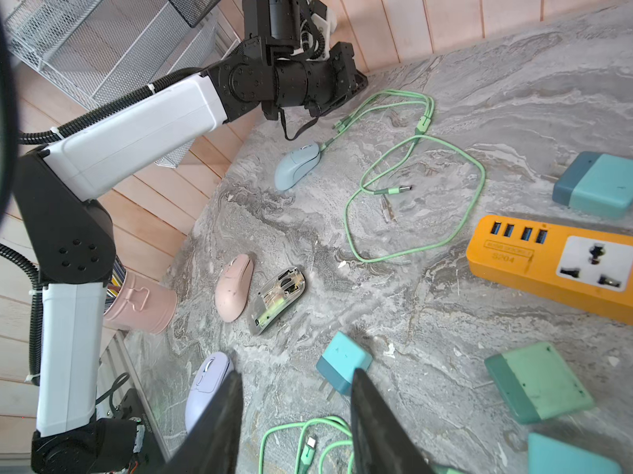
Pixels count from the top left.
> Give the 3D distance separating point (241, 335) and point (292, 354). (Unit: inches) A rough figure will do. Format: JSON
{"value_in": 4}
> Find the real distance, not the image one, between point (326, 261) and point (565, 388). (Unit: inches) A rough figure will do. Format: JSON
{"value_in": 10}
> Tell me how far into the scene point (86, 168) sits, measured from the camera. (Unit: inches) A rough figure will do. Format: JSON
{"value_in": 9}
> How far away does point (241, 335) sit from the point where this was shot (inches)? A rough figure will do. Format: JSON
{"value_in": 16}
> Find the depth of point (326, 261). (Unit: inches) A rough figure will do. Format: JSON
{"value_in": 15}
> Let me know whether point (499, 454) is farther from the camera than 7 in. Format: JSON
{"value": true}
> I'd like the distance from the camera to point (565, 388). (Unit: inches) A rough figure will do. Format: JSON
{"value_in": 8}
